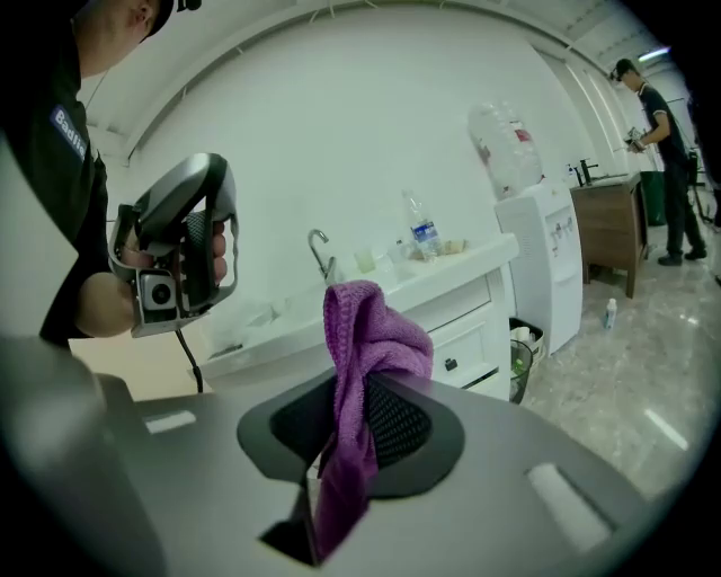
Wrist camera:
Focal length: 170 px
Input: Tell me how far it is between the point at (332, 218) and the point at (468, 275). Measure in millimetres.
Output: ~630 mm
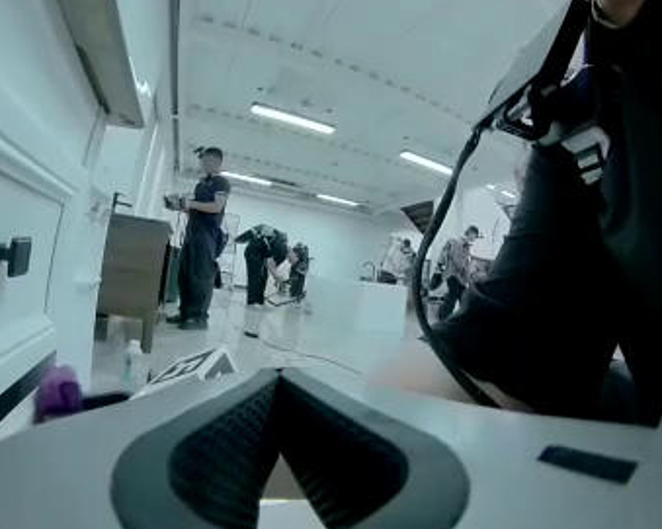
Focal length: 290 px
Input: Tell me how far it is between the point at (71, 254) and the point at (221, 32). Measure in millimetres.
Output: ~3363 mm
